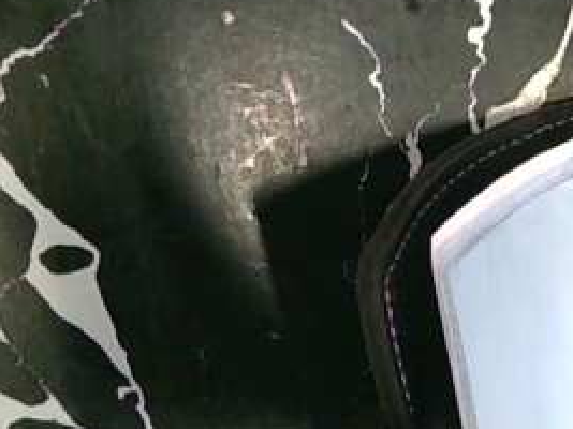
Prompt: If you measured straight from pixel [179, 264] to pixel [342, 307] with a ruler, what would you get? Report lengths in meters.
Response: 0.028 meters

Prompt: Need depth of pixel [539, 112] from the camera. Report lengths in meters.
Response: 0.145 meters

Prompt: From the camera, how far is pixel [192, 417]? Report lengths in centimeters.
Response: 14.2 centimeters

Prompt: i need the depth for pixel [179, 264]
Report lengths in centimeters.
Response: 13.7 centimeters

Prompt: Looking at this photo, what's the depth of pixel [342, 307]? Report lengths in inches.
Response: 5.7 inches

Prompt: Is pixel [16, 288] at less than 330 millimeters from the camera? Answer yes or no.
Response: Yes

